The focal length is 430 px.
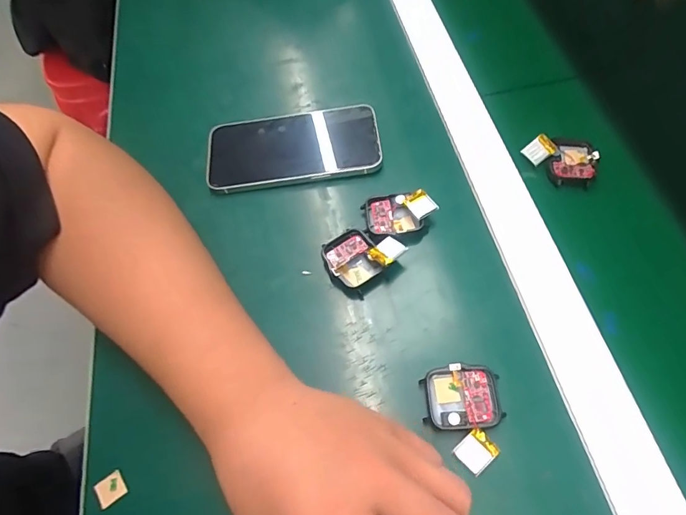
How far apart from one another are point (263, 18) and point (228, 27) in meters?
0.055

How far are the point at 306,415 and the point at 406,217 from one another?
0.552ft

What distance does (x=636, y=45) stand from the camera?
1198mm

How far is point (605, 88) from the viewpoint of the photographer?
1327 mm

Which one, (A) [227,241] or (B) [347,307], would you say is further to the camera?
(A) [227,241]

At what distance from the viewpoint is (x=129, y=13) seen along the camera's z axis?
2.252 feet

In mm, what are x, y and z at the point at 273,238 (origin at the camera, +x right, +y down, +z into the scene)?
(-54, -15, 348)

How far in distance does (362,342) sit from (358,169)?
0.141 meters

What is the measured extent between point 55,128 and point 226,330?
176 mm

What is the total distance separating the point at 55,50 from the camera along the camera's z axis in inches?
36.50

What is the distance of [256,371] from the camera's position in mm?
244

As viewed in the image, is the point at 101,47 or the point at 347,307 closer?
the point at 347,307

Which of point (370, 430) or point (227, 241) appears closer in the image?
point (370, 430)

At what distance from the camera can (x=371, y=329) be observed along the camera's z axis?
0.297m

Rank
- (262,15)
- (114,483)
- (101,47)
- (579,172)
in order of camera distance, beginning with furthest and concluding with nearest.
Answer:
1. (101,47)
2. (262,15)
3. (579,172)
4. (114,483)

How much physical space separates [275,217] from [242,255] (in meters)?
0.041

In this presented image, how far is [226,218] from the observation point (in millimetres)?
360

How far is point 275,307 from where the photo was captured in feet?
1.034

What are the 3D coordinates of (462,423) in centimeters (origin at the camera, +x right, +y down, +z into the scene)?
(7.1, 9.9, 25.6)

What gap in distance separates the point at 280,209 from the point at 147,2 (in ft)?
1.655

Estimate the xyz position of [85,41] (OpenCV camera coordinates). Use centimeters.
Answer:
(-47.6, -40.0, 82.9)

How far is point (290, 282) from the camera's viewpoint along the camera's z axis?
322mm

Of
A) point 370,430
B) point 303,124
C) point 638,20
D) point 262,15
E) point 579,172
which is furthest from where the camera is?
point 638,20
